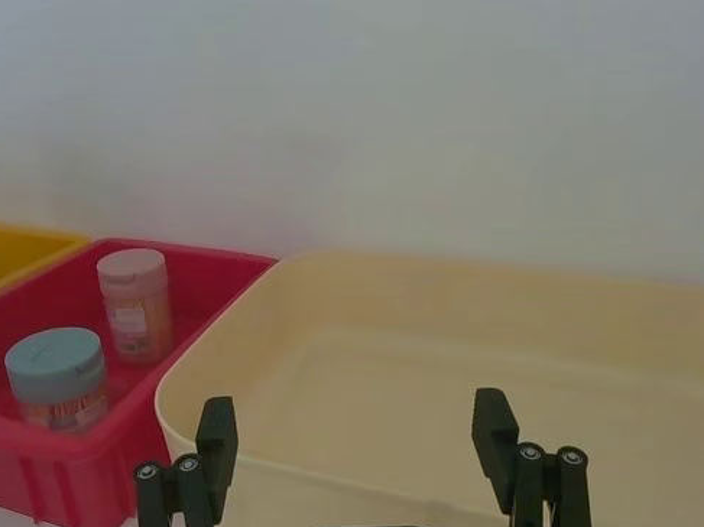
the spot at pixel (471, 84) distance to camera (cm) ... 39.6
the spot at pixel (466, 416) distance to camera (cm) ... 39.4
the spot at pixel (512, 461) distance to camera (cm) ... 14.8
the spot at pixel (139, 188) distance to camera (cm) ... 50.0
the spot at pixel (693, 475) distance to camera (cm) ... 34.5
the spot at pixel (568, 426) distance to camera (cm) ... 38.4
